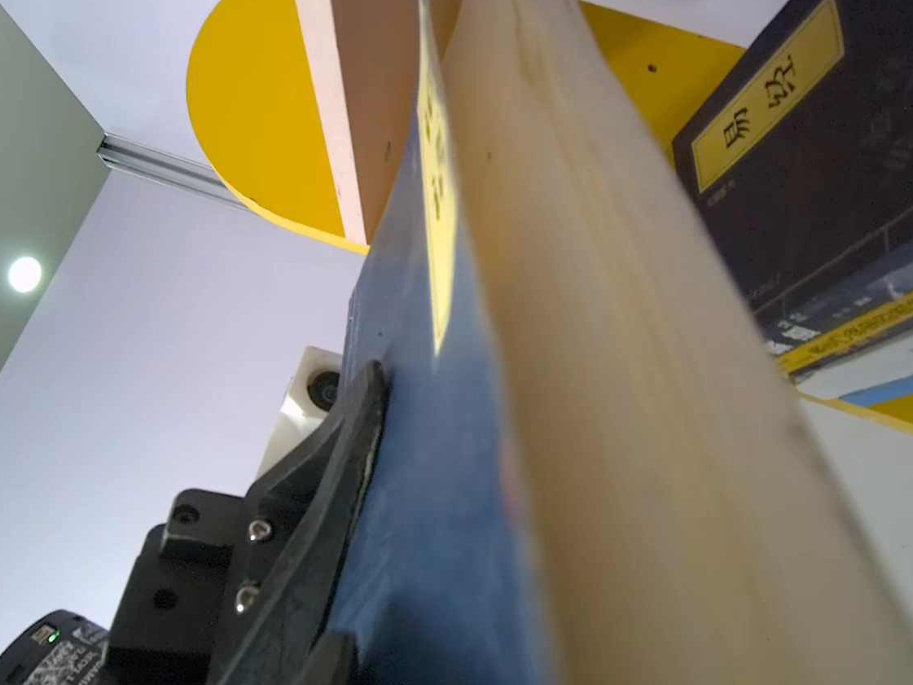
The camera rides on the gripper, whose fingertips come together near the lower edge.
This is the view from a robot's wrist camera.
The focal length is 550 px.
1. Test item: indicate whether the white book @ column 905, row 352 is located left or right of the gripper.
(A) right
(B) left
A
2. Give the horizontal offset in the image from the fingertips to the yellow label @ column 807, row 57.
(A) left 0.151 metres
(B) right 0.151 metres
B
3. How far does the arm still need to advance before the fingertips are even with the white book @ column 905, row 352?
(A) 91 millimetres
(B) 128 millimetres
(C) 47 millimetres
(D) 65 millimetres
B
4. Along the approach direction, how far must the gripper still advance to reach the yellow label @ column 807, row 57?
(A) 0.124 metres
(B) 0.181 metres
B
